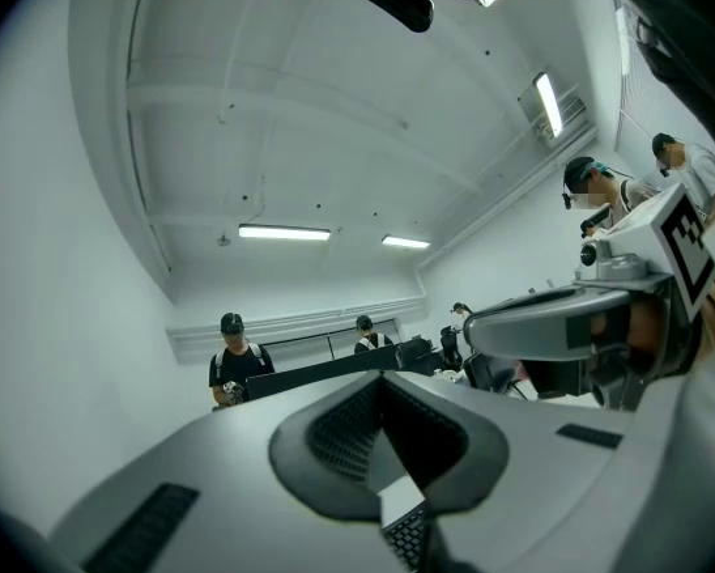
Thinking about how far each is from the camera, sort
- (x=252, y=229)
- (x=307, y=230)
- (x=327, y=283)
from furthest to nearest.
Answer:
(x=327, y=283) > (x=307, y=230) > (x=252, y=229)

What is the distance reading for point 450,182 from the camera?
3018 mm

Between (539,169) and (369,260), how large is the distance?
12.465 ft

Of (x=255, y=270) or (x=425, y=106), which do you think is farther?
(x=255, y=270)

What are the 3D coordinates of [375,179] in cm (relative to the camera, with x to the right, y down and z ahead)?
(25.9, -159.6, 268.6)

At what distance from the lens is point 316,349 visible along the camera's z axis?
3.678m

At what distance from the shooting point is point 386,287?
14.550 feet

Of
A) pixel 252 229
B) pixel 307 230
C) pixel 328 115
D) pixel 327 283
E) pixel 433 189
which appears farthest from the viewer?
pixel 327 283

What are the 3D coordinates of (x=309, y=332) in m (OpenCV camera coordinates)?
(-0.892, 0.857, 3.555)

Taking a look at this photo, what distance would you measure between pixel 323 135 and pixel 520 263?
12.057ft

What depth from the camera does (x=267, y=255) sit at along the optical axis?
345.9cm

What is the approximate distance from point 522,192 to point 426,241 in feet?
6.508

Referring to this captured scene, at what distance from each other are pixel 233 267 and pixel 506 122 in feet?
16.990

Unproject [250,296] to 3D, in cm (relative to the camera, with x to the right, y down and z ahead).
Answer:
(-184.3, 18.2, 318.9)

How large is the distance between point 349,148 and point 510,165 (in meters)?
3.031

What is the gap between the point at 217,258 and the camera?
3081 millimetres

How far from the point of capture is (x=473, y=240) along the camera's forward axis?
355.1cm

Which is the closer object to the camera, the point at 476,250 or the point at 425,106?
the point at 425,106

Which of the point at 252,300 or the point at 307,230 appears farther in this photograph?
the point at 252,300

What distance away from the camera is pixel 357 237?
3.763 meters

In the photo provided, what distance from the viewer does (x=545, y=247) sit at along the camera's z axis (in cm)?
240.3

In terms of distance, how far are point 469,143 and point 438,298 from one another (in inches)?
129.55

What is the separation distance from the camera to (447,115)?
6.157ft
